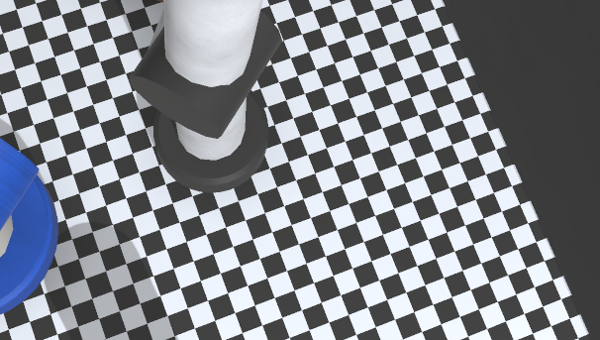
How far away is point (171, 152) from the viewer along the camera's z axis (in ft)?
2.59

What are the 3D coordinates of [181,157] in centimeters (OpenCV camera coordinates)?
(-8.8, -1.0, 78.9)

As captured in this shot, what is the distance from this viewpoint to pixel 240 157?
2.599ft

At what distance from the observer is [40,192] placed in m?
0.78

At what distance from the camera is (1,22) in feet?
2.76

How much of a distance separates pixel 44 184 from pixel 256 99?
0.17 m

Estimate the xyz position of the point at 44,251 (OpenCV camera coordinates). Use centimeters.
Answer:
(-18.5, 5.8, 76.9)

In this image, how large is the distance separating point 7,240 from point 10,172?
11.0 cm

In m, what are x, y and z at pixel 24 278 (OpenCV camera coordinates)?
(-0.197, 0.077, 0.761)

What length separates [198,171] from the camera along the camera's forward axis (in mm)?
787

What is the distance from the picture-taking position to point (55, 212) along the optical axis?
802 millimetres

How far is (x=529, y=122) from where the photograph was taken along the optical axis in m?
1.16

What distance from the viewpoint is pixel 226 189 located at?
0.81 metres

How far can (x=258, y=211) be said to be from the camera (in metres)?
0.82
